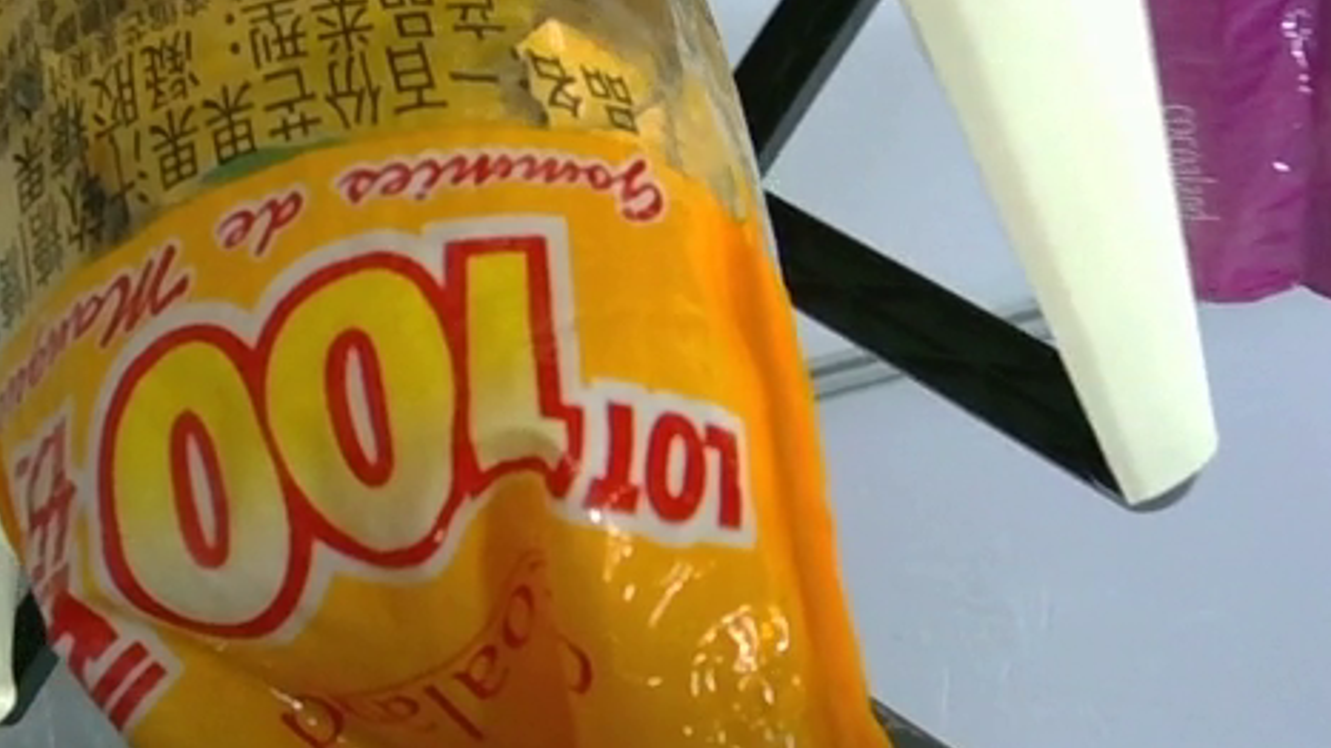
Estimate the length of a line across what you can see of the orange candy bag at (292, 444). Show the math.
Actual size ≈ 5.5 cm
Opposite edges: (4, 511), (791, 330)
Size in the image = sqrt((791 - 4)^2 + (511 - 330)^2) = 808 px
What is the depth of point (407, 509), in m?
0.074
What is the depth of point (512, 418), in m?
0.073
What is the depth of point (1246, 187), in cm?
23.0
